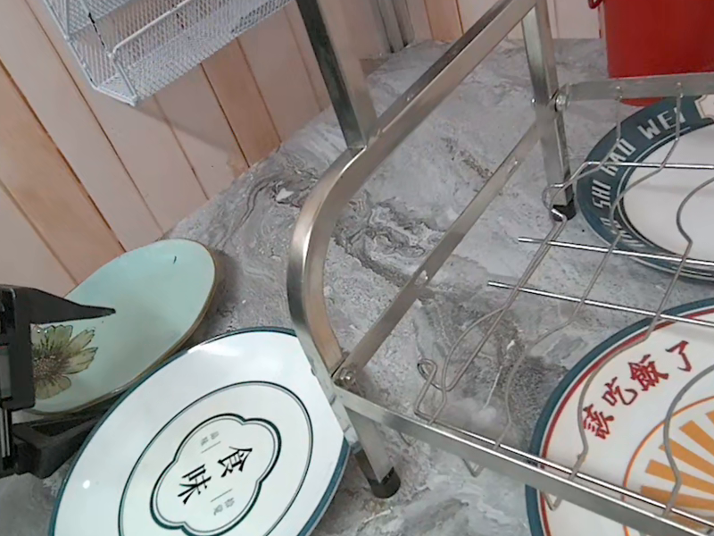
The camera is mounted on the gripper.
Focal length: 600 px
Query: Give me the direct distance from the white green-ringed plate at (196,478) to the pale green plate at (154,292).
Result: 22.3 cm
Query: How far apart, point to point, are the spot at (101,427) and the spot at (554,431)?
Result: Best guess: 29.6 cm.
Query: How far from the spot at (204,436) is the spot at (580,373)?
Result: Roughly 23.3 cm in a straight line.
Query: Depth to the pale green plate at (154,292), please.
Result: 53.6 cm.
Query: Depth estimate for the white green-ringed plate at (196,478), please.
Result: I'd estimate 35.6 cm.
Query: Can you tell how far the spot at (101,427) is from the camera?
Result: 39.8 cm from the camera.
